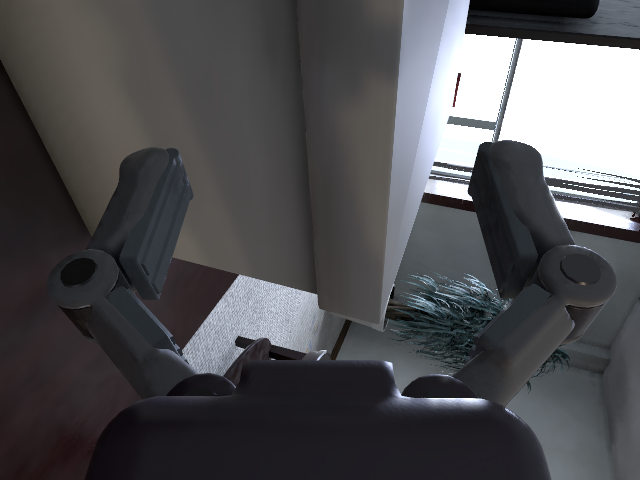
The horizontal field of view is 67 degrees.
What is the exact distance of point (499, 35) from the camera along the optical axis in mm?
770

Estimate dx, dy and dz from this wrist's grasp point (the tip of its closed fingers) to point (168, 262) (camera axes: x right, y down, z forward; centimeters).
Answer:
(-3.6, 2.3, -1.1)

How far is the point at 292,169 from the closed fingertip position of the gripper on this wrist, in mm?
62

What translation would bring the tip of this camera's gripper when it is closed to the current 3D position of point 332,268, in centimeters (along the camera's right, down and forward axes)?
(0.3, 3.0, 8.4)

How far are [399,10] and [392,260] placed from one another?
4.43 inches

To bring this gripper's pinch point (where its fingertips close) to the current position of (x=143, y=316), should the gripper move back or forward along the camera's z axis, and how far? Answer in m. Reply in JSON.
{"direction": "back", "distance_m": 0.034}

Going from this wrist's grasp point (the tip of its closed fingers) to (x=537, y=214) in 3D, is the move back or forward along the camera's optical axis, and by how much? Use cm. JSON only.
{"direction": "back", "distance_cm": 2.4}

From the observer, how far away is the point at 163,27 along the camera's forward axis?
157 mm

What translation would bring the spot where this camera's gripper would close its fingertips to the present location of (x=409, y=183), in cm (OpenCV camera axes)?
(3.8, -0.7, 9.3)

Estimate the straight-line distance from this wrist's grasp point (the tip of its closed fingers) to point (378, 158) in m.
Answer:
0.043

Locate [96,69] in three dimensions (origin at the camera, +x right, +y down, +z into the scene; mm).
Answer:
(-84, -64, 180)

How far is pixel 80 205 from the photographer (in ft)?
0.807

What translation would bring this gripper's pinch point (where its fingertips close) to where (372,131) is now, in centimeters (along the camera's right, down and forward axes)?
(1.5, -1.6, 3.2)

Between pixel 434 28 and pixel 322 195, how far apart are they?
0.256ft

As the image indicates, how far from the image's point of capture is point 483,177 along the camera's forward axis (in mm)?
107

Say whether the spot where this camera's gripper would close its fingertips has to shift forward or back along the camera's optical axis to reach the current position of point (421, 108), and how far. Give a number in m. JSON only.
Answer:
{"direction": "forward", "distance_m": 0.079}

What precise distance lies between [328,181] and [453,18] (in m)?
0.129

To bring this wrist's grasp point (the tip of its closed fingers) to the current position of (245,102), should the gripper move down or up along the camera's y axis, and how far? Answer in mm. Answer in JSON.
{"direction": "up", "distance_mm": 29}

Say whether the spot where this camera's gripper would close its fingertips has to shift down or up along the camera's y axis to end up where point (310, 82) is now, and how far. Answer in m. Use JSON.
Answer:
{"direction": "up", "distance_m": 0.030}

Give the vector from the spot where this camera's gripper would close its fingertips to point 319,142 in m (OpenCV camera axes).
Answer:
(-0.002, -0.015, 0.042)
